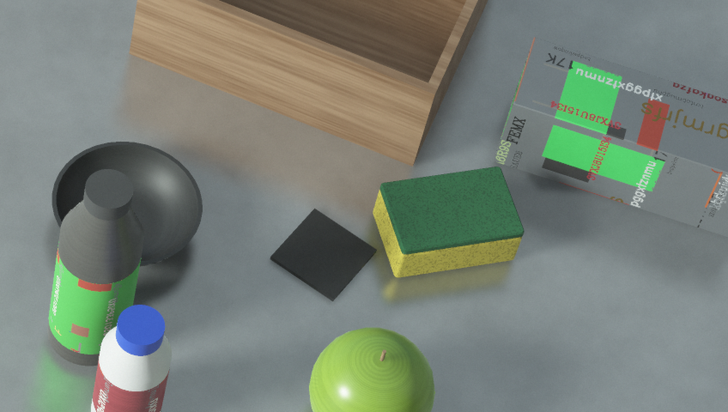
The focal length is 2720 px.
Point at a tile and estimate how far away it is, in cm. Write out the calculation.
Position in the image: (323, 254)
Endpoints: (292, 233), (355, 275)
Size in pixels = sqrt((355 - 292)^2 + (275 - 233)^2) = 76 px
Physical size: about 5.3 cm
Distance = focal length * physical size / size in pixels = 2720 * 5.3 / 76 = 189.7 cm
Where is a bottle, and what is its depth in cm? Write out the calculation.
Position in the image: (94, 268)
Endpoints: (55, 261), (137, 273)
Size in pixels = sqrt((137 - 55)^2 + (273 - 261)^2) = 83 px
Physical size: about 5.2 cm
Distance = focal length * physical size / size in pixels = 2720 * 5.2 / 83 = 170.4 cm
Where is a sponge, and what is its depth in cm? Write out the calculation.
Position in the image: (447, 221)
Endpoints: (380, 231), (515, 211)
Size in pixels = sqrt((515 - 380)^2 + (231 - 211)^2) = 136 px
Physical size: about 9.6 cm
Distance = focal length * physical size / size in pixels = 2720 * 9.6 / 136 = 192.0 cm
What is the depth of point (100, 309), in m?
1.752
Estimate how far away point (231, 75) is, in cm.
194.1
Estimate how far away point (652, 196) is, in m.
1.944
